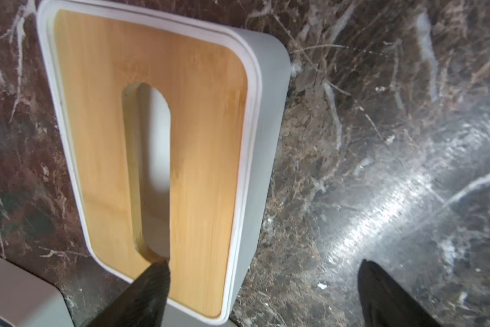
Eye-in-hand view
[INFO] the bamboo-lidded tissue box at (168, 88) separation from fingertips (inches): 3.4
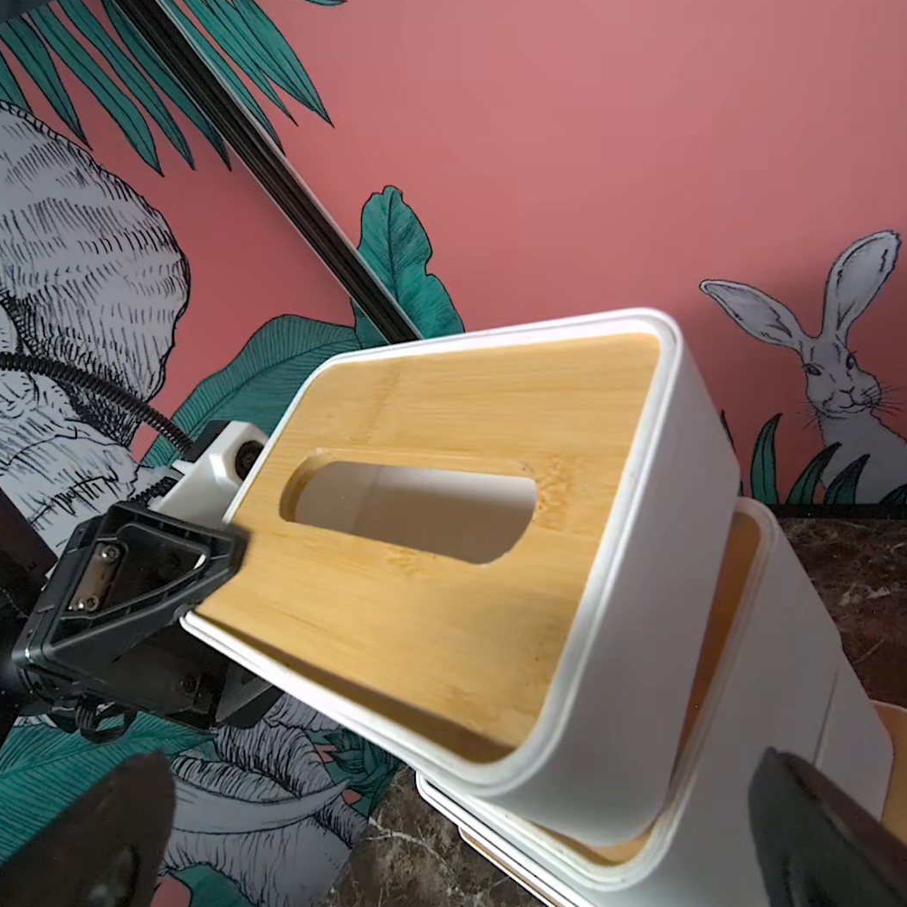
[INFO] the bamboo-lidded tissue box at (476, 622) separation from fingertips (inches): 2.0
